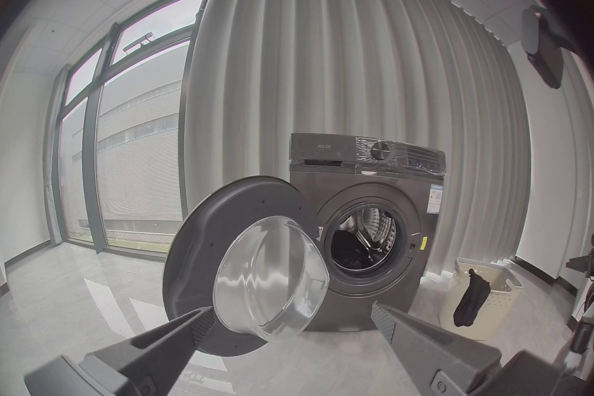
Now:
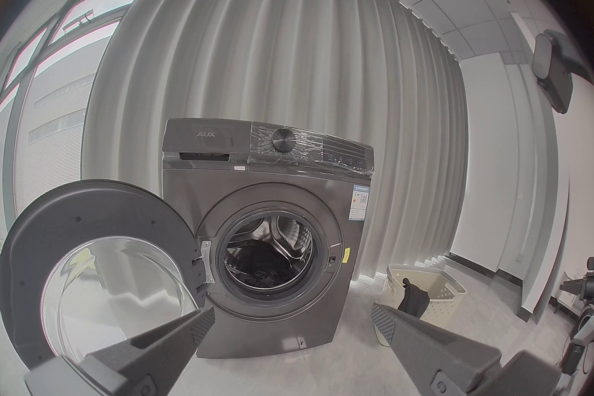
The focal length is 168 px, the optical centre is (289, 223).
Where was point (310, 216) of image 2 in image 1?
[398, 208]
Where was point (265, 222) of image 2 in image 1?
[351, 217]
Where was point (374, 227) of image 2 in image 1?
[443, 225]
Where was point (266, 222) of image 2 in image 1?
[352, 216]
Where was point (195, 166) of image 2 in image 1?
[315, 169]
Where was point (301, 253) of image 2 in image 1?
[380, 244]
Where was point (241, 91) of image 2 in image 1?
[323, 103]
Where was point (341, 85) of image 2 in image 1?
[406, 89]
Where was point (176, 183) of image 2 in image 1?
[300, 182]
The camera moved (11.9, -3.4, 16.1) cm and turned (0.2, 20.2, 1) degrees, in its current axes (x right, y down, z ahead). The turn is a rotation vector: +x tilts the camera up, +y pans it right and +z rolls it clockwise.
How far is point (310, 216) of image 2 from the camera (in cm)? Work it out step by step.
Match in image 1: (398, 208)
Lens distortion: too large to triangulate
Depth ≈ 47.3 cm
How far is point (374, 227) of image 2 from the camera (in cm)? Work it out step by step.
Match in image 1: (443, 225)
Lens distortion: too large to triangulate
Depth ≈ 113.6 cm
